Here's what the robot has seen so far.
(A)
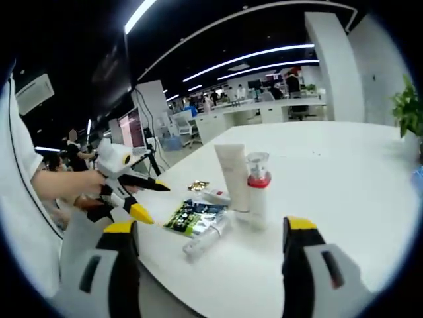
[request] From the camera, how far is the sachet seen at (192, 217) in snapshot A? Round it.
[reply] 35cm
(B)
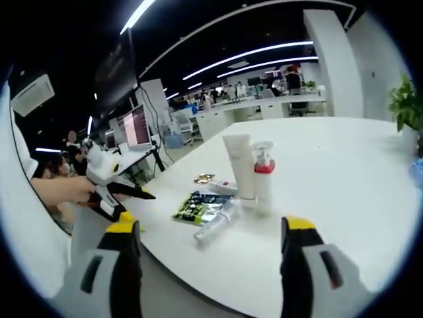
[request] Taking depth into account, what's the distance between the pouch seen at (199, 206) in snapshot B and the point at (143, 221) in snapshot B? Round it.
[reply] 20cm
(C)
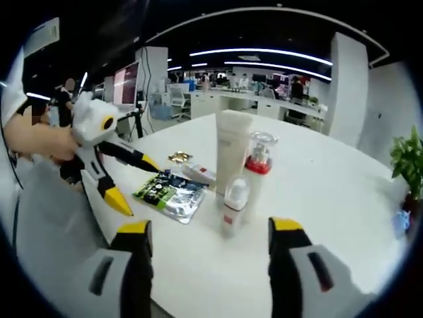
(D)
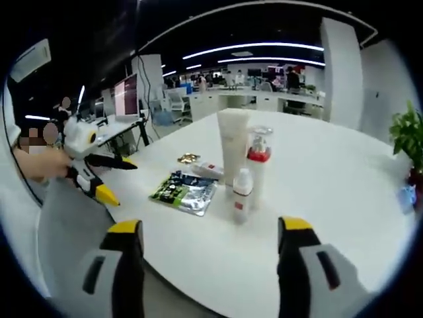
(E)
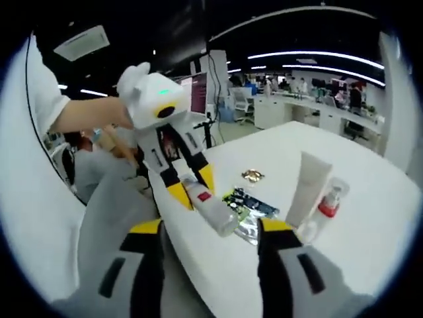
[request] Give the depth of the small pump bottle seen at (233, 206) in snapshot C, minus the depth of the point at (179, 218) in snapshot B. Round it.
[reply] -18cm
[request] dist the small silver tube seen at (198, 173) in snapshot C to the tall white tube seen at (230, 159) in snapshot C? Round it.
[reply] 14cm
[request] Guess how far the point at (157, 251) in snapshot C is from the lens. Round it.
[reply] 18cm
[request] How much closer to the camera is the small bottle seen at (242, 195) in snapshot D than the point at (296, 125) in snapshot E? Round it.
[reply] 71cm
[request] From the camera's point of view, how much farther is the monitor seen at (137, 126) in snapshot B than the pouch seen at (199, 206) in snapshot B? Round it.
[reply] 33cm
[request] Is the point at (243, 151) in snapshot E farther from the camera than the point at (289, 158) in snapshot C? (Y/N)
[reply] Y
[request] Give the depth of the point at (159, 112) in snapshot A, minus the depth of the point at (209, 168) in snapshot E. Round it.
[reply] 428cm
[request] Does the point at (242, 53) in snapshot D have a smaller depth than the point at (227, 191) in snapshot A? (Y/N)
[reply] N
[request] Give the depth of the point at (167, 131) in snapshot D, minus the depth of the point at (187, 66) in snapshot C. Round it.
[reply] -139cm
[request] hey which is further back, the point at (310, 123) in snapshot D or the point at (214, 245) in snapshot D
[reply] the point at (310, 123) in snapshot D
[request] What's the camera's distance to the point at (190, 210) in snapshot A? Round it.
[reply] 38cm
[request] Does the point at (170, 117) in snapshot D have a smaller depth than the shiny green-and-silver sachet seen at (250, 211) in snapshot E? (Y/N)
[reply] N
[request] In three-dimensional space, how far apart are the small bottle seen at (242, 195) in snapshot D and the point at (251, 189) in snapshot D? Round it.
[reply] 2cm
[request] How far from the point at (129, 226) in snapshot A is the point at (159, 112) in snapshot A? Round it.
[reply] 502cm
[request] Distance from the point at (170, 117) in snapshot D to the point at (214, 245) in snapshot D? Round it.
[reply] 361cm
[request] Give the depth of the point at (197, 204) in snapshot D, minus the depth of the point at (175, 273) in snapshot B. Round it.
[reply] 10cm
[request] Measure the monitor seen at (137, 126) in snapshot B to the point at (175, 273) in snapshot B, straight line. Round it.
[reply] 74cm
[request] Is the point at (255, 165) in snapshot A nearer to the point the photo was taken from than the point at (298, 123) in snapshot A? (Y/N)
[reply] Y
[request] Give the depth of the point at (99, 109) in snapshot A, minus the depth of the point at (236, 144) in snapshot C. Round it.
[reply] 48cm
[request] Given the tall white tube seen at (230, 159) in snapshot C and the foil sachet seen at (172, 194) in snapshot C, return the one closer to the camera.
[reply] the tall white tube
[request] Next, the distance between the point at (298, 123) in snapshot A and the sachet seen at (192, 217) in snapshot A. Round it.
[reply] 98cm
